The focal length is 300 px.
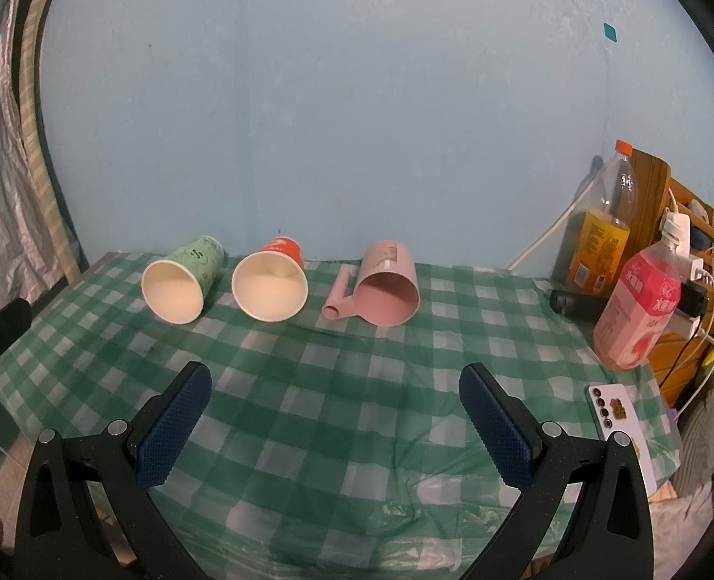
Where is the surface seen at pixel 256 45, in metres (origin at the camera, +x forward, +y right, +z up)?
(0.279, -0.129, 0.330)

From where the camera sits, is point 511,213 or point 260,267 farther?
point 511,213

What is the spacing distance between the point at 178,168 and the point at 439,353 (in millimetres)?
461

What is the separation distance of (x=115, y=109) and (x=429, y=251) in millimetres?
600

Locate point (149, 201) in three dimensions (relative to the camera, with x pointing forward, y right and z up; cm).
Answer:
(41.2, -36.3, 15.7)

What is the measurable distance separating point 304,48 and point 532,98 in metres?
0.316

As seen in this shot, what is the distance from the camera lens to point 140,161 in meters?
0.370

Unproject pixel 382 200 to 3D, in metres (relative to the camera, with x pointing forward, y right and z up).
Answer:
(0.405, 0.037, 0.126)

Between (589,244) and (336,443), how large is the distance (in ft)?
1.430

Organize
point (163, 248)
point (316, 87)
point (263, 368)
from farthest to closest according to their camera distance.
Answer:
point (163, 248)
point (316, 87)
point (263, 368)

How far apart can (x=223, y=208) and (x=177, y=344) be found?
232 mm

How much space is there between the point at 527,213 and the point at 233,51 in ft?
1.616

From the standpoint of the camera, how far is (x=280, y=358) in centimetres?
29.0

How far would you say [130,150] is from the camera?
14.07 inches

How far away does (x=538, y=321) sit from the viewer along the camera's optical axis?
13.85 inches

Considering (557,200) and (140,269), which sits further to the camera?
(140,269)

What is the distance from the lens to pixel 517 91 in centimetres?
29.2

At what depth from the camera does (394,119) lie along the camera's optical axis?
1.113 feet

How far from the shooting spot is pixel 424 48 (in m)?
0.278

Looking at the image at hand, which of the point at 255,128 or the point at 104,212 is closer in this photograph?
the point at 255,128

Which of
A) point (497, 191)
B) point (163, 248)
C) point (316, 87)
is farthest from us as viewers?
point (163, 248)

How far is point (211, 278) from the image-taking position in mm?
351

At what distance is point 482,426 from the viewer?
8.5 cm
